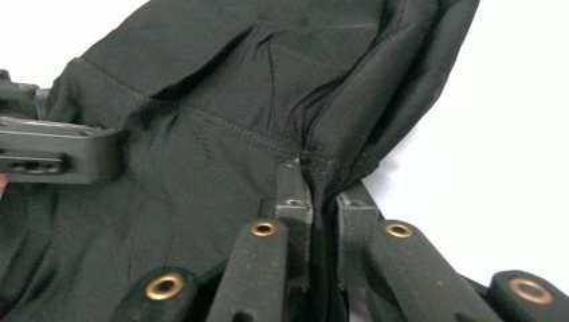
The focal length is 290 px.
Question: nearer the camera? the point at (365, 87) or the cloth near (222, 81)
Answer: point at (365, 87)

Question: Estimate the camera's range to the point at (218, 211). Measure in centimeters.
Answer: 12.8

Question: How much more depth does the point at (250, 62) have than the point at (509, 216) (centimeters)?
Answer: 3.9

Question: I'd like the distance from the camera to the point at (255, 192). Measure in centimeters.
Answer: 11.8

